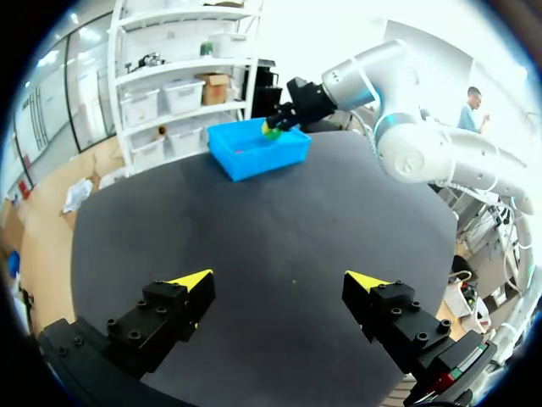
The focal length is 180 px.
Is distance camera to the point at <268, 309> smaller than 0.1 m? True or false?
False.
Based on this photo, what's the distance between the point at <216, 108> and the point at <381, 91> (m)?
About 1.371 m.
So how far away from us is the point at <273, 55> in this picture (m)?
About 1.499 m.
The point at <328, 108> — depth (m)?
About 0.299 m.
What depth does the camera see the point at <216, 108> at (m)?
About 1.231 m.
